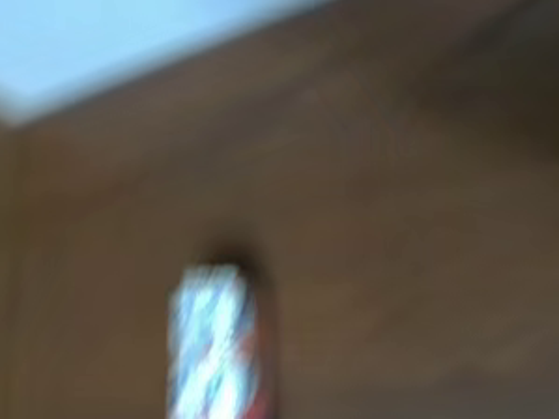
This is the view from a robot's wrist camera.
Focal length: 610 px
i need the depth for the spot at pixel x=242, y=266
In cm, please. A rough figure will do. ~54 centimeters
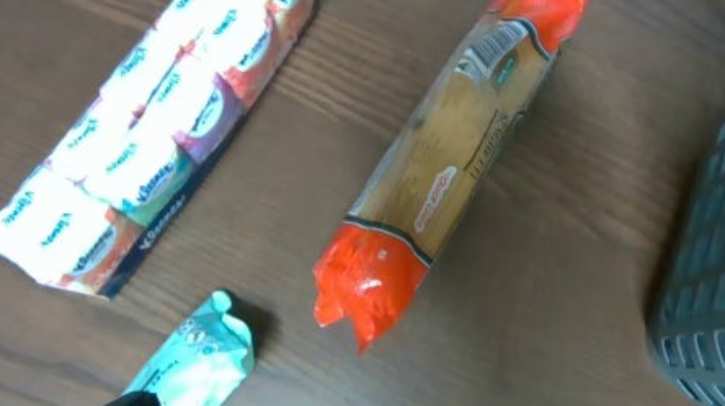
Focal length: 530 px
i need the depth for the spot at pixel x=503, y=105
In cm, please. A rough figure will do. ~36 centimeters
